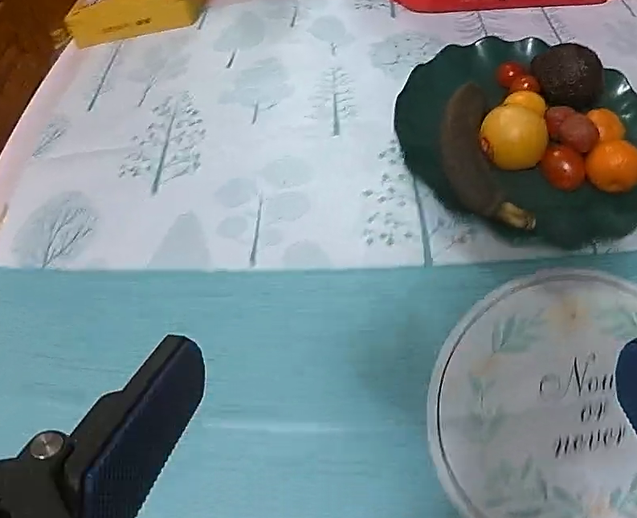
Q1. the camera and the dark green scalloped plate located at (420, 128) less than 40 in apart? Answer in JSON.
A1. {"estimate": true}

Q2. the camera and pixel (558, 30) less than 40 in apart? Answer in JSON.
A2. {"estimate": true}

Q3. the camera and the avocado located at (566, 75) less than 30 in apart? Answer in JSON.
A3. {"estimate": true}

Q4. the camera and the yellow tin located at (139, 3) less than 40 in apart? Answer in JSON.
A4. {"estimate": true}

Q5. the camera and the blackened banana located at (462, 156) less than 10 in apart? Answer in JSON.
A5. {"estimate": false}

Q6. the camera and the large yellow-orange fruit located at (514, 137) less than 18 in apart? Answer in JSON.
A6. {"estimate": true}

